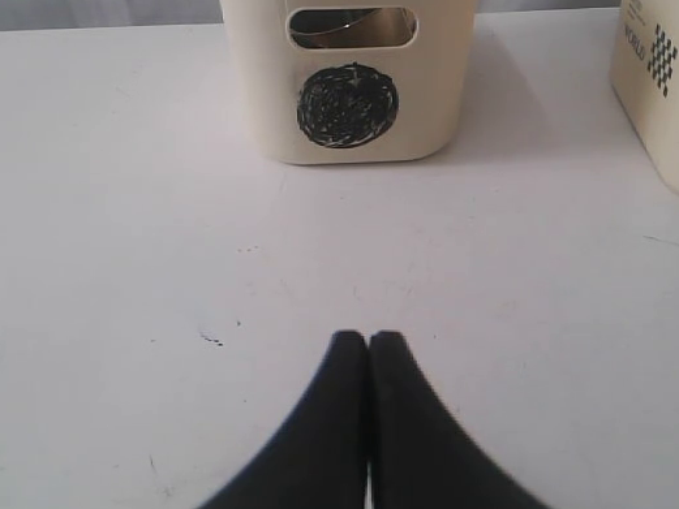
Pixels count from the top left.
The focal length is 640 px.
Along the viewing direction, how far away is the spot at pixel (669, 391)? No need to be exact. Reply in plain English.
Maybe 304 mm.

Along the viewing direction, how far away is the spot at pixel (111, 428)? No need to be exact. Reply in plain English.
Maybe 296 mm.

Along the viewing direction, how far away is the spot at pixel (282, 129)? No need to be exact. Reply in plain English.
Maybe 431 mm.

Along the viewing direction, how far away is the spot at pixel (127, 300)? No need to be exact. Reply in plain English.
Maybe 359 mm.

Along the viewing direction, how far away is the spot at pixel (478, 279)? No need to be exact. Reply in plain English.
Maybe 364 mm.

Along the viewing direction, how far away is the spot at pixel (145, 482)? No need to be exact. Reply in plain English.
Maybe 277 mm.

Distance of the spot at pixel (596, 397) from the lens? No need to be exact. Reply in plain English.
The spot at pixel (596, 397) sits about 302 mm away.

